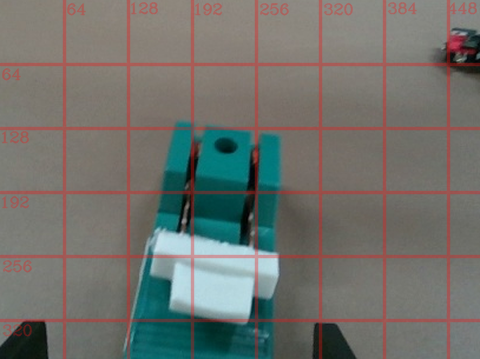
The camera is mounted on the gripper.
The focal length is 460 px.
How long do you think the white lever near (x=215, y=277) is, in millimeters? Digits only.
37
